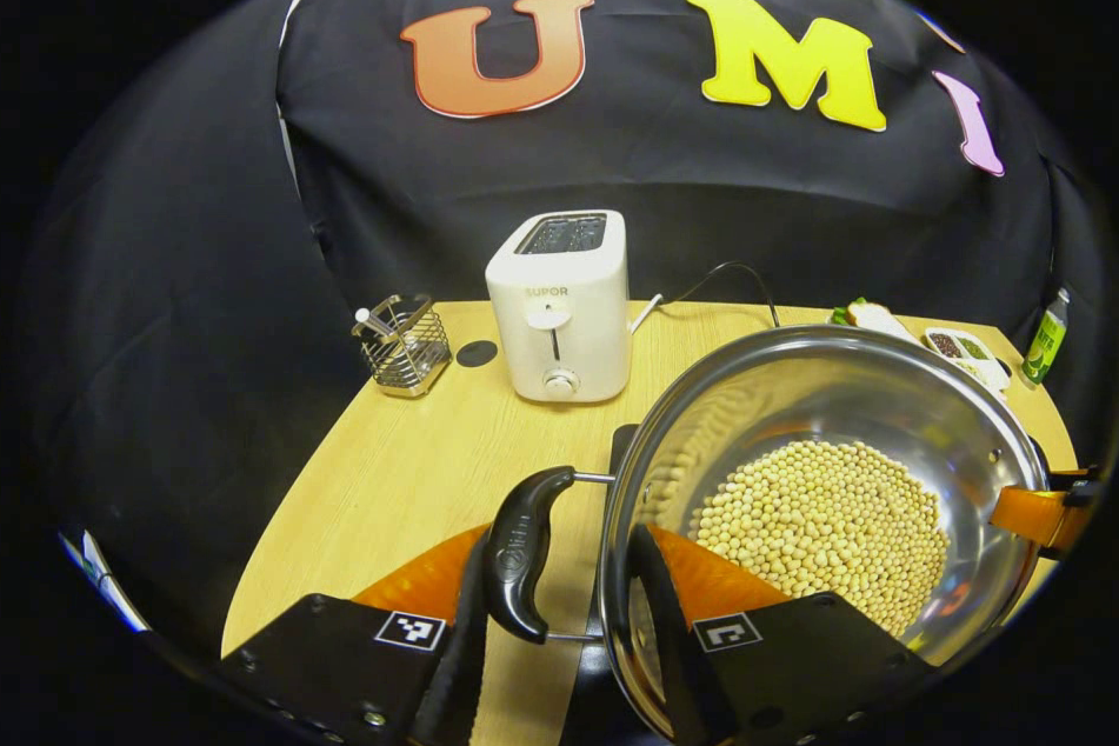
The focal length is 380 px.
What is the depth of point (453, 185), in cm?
49.8
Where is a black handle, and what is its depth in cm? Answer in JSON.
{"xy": [514, 561], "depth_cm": 10.3}
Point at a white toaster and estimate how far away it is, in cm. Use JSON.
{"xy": [555, 271], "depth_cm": 27.5}
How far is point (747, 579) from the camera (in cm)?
8.5
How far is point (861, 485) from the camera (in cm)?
16.9
